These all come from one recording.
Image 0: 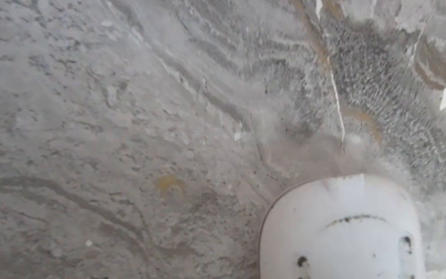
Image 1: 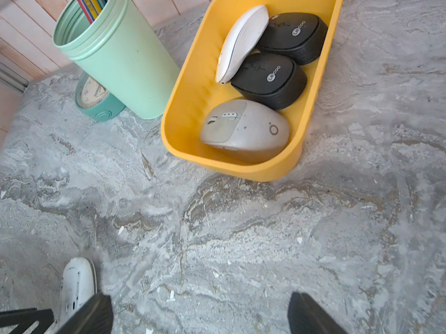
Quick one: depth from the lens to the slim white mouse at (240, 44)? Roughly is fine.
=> 315 millimeters
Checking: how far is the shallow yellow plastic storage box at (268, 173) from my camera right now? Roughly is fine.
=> 241 millimeters
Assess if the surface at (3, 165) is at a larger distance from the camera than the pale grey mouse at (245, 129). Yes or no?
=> yes
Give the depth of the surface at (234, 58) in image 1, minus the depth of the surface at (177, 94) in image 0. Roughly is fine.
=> 182 millimeters
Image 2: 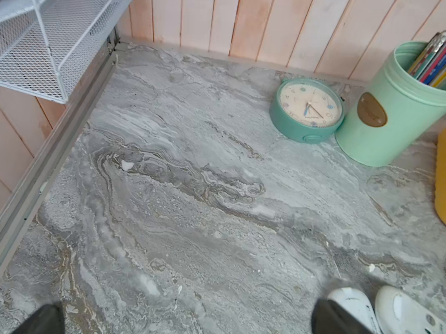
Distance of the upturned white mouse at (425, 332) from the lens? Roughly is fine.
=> 333 millimeters
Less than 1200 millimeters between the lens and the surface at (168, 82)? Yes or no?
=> yes
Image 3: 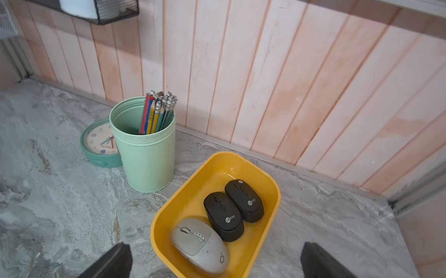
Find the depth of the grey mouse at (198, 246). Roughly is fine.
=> 298 millimeters
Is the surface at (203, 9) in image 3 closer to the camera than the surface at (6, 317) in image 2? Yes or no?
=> no
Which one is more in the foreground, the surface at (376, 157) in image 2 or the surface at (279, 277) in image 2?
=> the surface at (279, 277) in image 2
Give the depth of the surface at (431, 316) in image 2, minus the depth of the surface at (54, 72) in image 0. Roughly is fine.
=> 216 millimeters
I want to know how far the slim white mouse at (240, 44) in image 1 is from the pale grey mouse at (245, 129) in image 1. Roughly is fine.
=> 115 millimeters
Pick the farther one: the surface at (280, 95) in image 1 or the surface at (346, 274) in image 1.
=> the surface at (280, 95) in image 1
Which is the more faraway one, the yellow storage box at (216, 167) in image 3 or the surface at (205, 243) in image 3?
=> the yellow storage box at (216, 167) in image 3
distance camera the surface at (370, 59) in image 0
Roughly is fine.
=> 141 millimeters
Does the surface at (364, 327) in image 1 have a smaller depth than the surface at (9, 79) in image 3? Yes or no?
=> yes
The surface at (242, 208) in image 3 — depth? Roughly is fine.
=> 375 millimeters
